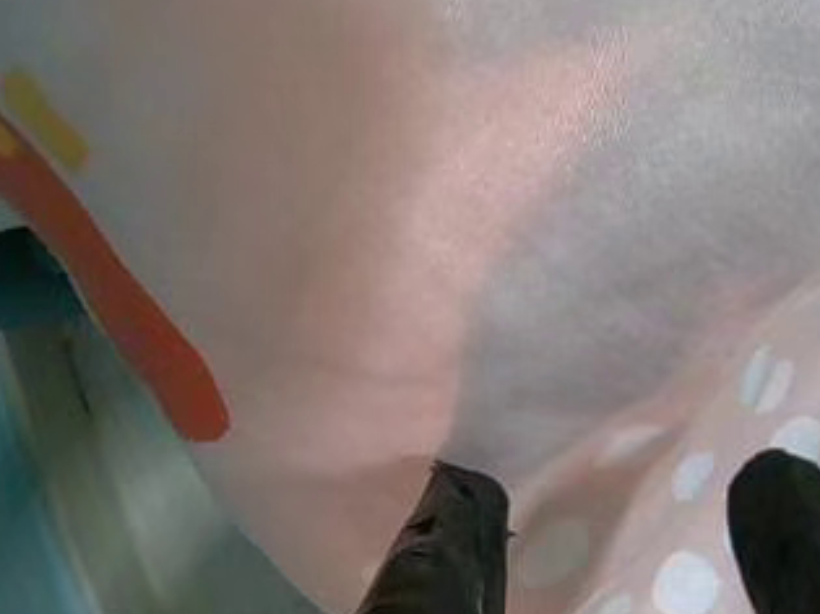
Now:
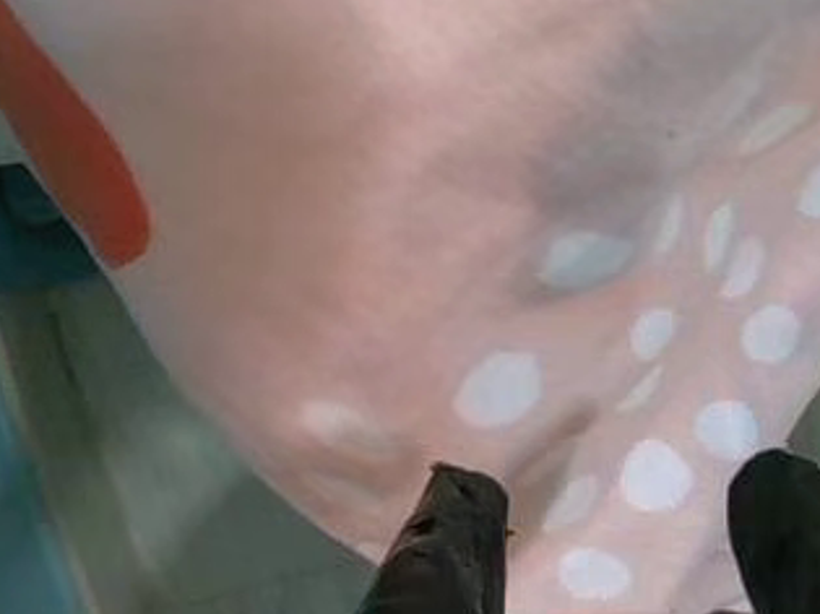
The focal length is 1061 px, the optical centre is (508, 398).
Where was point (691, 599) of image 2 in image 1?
out of view
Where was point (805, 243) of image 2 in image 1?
out of view
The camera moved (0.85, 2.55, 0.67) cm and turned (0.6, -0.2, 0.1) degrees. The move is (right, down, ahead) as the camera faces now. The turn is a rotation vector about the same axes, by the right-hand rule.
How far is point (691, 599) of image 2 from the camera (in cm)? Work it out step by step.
In image 1: out of view, so can't triangulate
Depth ≈ 22.1 cm
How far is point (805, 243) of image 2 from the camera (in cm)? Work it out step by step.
In image 1: out of view, so can't triangulate
Depth ≈ 21.7 cm
